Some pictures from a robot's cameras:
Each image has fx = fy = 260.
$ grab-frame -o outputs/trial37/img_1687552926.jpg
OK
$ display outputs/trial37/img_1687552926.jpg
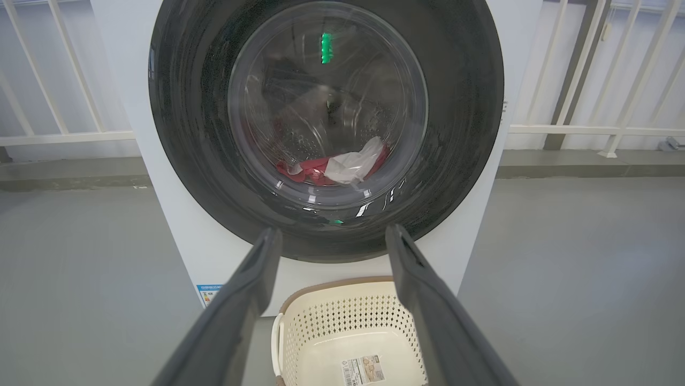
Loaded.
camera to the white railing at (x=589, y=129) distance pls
1.231m.
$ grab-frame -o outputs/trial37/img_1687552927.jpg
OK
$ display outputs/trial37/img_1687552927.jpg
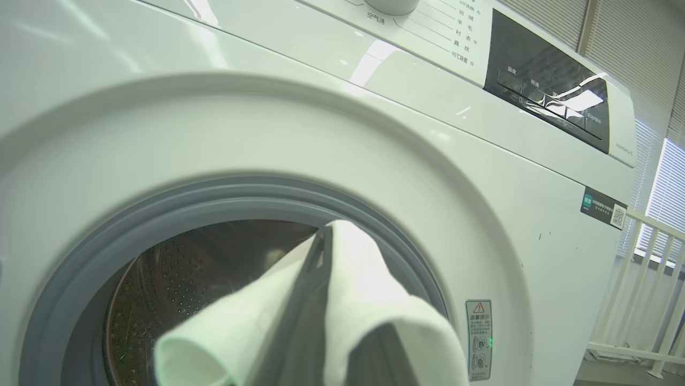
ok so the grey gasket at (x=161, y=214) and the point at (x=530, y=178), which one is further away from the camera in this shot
Probably the point at (x=530, y=178).
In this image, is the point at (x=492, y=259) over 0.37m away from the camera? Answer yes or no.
no
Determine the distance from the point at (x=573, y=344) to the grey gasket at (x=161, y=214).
Close to 0.353m.
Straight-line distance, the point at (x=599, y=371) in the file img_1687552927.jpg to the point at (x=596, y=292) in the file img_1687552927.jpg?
Straight line: 1.625m.
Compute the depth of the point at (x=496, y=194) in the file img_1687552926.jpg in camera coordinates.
About 1.088m.
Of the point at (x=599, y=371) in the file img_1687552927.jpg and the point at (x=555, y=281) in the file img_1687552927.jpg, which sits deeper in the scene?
The point at (x=599, y=371) in the file img_1687552927.jpg is the farther one.
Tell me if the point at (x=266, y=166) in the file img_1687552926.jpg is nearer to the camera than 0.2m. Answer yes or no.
no
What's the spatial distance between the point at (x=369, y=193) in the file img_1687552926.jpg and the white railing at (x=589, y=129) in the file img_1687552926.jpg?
About 1.439m.
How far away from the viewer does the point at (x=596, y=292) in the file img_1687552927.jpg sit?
About 0.230m.
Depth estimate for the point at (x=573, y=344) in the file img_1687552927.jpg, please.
Looks like 0.227m.
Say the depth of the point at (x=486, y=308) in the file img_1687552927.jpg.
I'd say 0.219m.
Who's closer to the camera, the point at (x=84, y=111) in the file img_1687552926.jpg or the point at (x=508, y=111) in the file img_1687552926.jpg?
Closer: the point at (x=508, y=111) in the file img_1687552926.jpg
